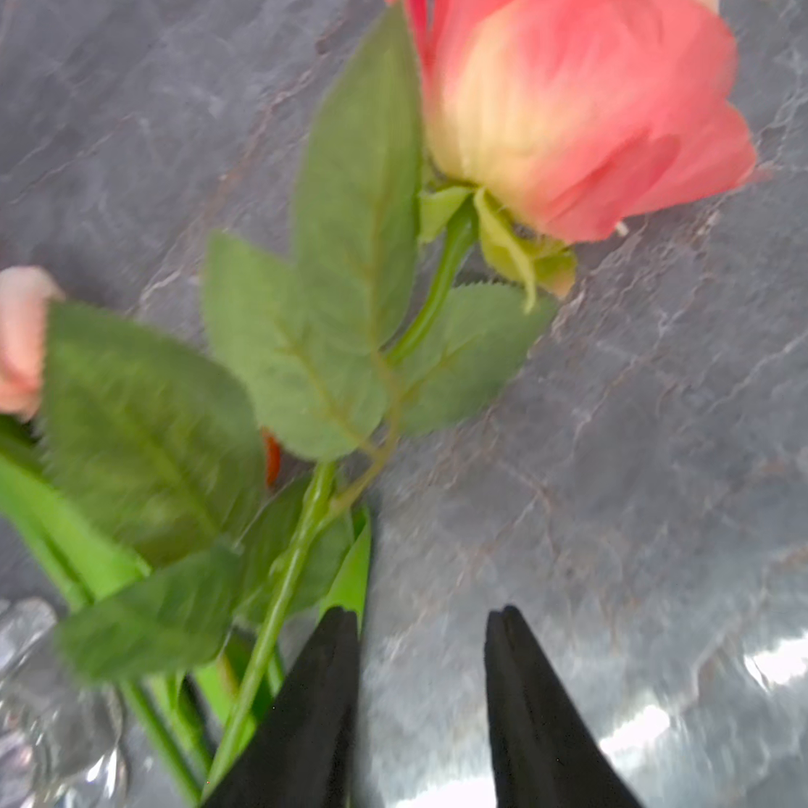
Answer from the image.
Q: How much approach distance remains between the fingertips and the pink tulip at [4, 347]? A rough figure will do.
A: About 7 cm, forward only.
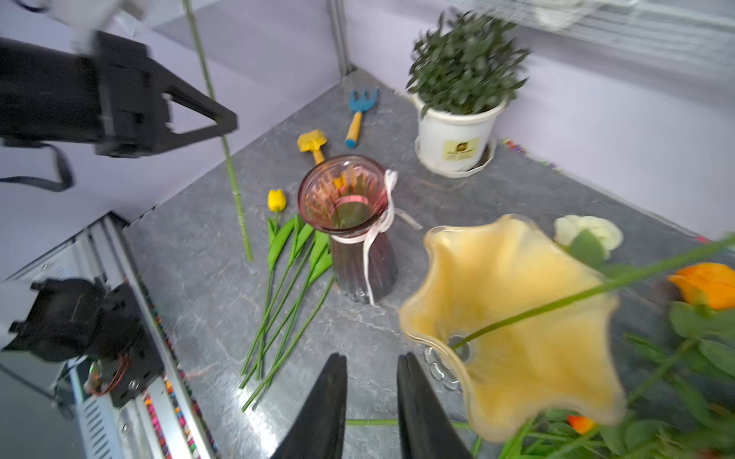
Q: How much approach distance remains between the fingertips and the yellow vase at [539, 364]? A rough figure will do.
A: About 8 cm, forward only.
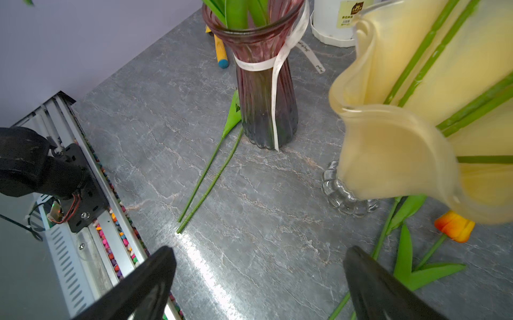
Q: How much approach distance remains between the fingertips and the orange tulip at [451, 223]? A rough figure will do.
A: About 11 cm, forward only.
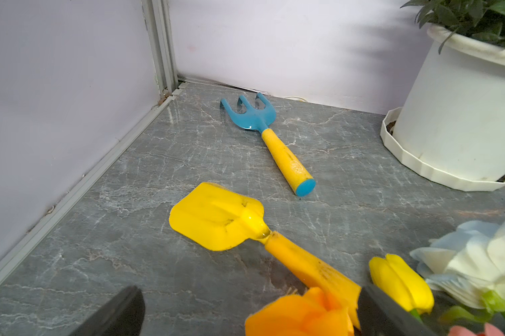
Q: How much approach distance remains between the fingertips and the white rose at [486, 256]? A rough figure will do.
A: About 5 cm, forward only.
